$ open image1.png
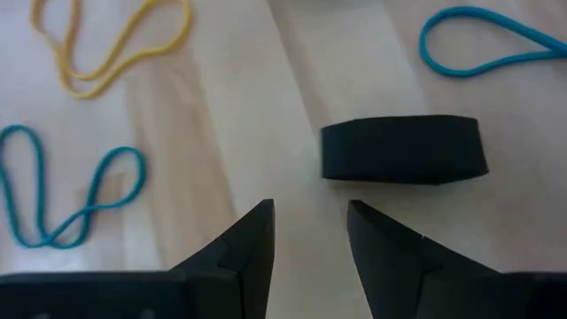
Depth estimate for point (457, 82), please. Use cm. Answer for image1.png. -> 11.2
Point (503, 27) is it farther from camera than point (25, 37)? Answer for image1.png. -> no
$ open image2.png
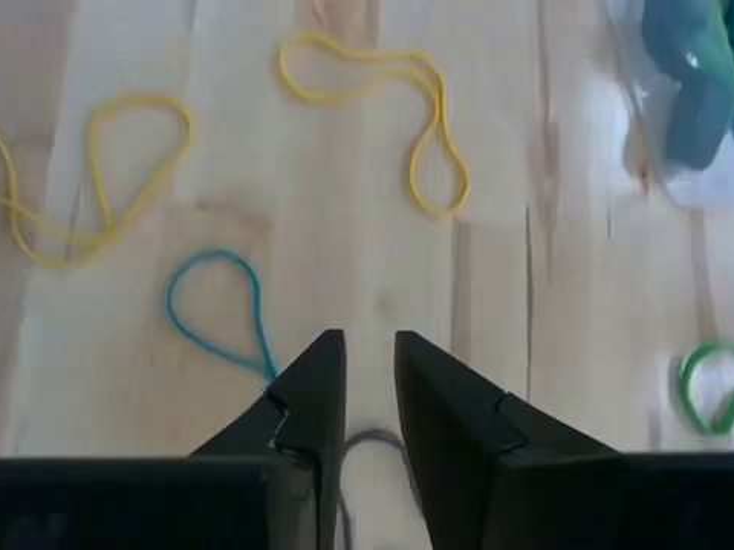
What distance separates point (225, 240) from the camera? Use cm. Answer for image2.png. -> 20.4
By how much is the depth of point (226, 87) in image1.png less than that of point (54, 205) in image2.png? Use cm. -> 4.5
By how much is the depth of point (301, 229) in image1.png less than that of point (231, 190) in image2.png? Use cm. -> 8.9
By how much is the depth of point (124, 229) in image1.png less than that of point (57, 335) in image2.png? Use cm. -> 3.6
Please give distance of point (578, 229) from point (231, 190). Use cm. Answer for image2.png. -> 18.5
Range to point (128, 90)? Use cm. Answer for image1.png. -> 15.0
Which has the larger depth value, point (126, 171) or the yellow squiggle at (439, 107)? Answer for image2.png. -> yellow squiggle at (439, 107)
